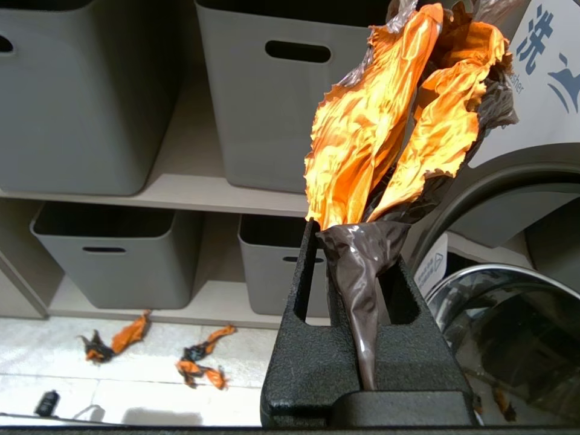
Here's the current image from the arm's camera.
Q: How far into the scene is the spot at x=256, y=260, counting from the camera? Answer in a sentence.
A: It's about 78.5 cm away.
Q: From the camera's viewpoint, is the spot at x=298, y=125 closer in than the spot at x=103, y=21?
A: no
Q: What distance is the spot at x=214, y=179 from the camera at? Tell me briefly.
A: About 70.4 cm.
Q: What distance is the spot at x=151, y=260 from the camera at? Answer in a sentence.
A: The depth is 80.5 cm.
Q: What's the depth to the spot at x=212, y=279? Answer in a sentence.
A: I'd estimate 104.9 cm.
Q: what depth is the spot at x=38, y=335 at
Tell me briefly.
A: Approximately 96.2 cm.
